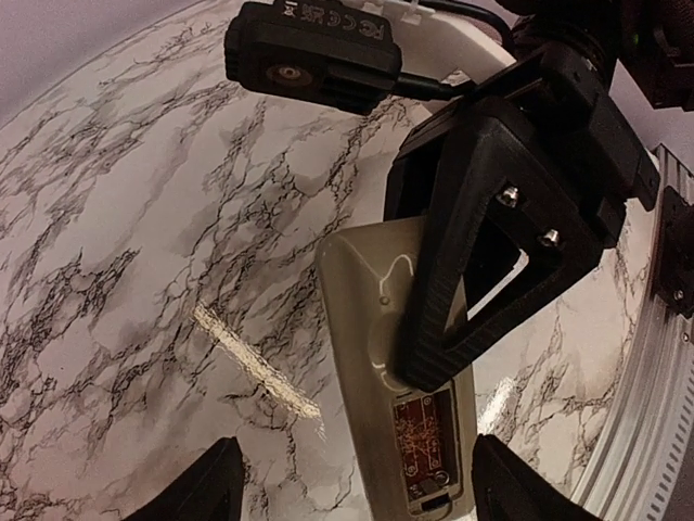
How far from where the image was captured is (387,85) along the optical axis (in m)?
0.10

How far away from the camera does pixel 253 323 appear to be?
24.2cm

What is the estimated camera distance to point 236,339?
23.6 centimetres

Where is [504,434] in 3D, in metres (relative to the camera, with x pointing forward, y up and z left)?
(0.227, -0.118, -0.107)

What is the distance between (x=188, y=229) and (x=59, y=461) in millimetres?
206

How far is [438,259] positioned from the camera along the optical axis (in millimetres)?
100

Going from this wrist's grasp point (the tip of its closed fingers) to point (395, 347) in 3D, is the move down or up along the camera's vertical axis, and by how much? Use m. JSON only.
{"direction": "up", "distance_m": 0.029}

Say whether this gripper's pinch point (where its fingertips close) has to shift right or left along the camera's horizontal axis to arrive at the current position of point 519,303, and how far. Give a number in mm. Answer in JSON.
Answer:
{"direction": "right", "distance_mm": 52}

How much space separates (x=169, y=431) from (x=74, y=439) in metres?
0.08

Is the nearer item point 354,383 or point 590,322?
point 354,383

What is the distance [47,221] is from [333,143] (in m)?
0.28

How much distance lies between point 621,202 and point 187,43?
1.594 ft

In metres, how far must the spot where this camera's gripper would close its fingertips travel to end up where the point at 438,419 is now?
0.04

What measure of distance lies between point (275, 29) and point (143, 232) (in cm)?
23.0

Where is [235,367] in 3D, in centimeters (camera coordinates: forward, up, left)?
(22.8, -6.5, 7.8)

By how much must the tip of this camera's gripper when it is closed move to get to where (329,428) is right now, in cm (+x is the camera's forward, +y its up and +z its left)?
(12.6, -4.9, 1.7)

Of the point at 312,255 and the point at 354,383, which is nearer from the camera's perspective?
the point at 354,383

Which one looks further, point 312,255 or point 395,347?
point 312,255

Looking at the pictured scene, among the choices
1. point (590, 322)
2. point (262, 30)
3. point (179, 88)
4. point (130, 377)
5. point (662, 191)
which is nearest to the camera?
point (262, 30)

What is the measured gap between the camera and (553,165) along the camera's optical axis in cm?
9.7

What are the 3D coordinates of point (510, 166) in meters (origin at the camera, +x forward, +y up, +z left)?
(0.093, 0.028, -0.044)

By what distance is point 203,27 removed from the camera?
393 millimetres

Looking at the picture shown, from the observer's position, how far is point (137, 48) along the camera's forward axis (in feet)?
1.20

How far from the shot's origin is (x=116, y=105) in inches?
12.47

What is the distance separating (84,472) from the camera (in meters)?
0.18

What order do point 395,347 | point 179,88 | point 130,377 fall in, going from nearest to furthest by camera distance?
point 395,347 < point 130,377 < point 179,88
